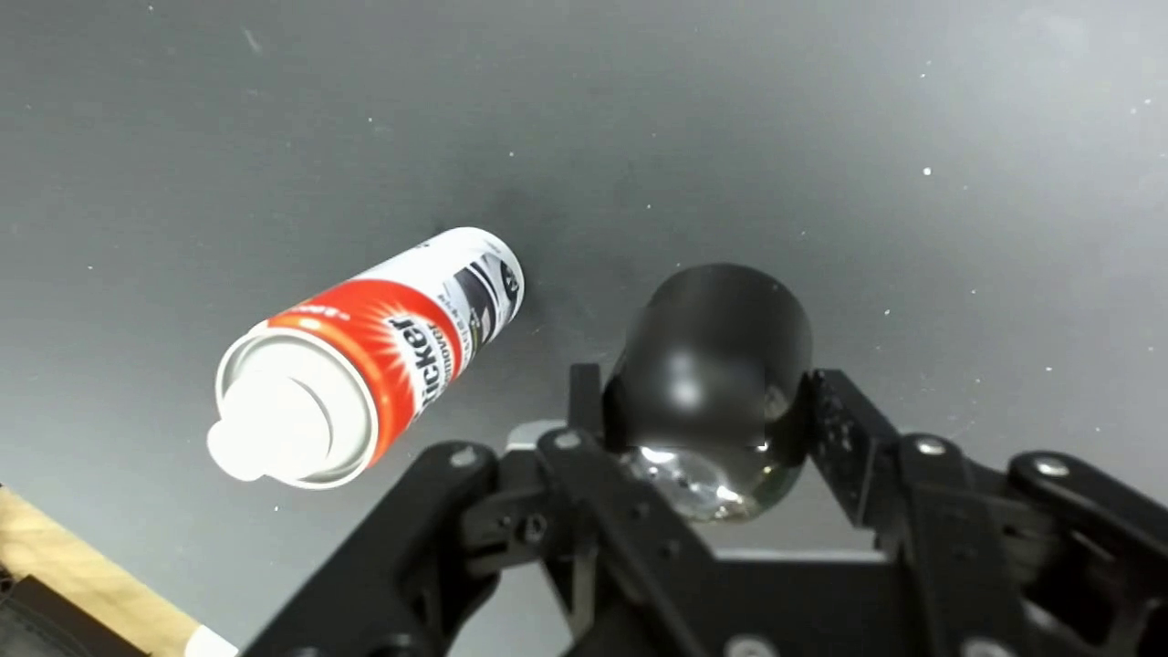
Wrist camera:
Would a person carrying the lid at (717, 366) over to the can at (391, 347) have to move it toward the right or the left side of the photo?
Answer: Left.
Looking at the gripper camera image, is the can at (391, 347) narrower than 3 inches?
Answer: Yes.
